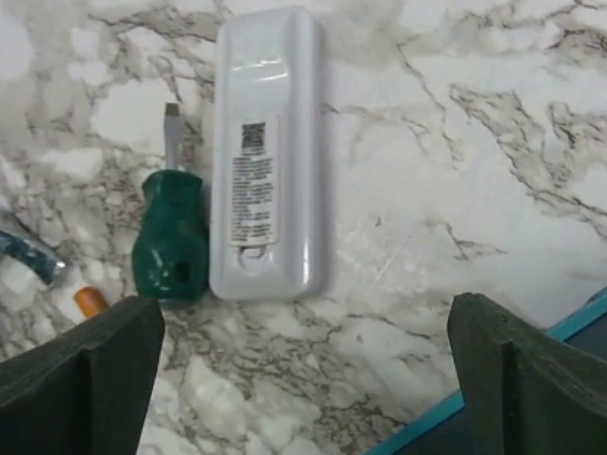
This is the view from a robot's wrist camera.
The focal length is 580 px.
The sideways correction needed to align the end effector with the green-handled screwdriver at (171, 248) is 5.9cm to the left.
